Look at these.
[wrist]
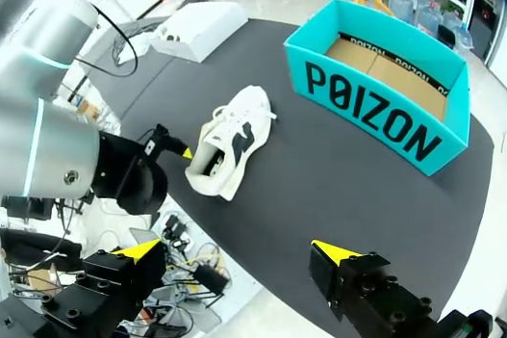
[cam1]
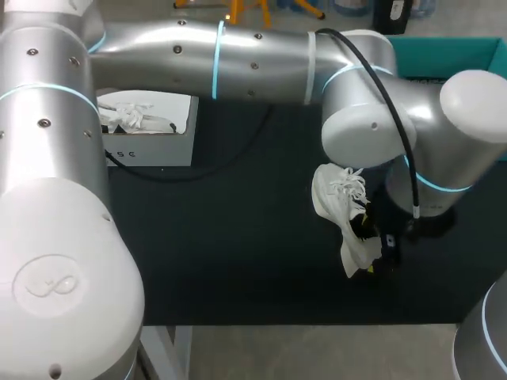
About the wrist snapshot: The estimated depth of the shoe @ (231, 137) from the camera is 0.396 m.
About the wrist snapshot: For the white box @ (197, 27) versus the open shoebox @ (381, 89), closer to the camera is the open shoebox.
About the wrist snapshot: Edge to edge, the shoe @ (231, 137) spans 0.124 m.
